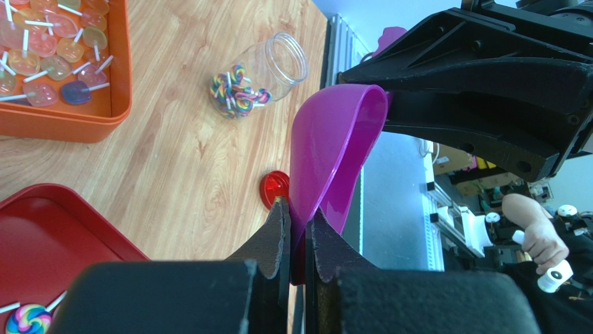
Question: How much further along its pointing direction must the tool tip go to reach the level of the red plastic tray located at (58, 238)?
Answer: Around 3.4 cm to go.

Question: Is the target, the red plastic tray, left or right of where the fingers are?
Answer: Left, I think.

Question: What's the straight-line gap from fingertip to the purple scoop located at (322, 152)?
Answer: Roughly 3.7 cm.

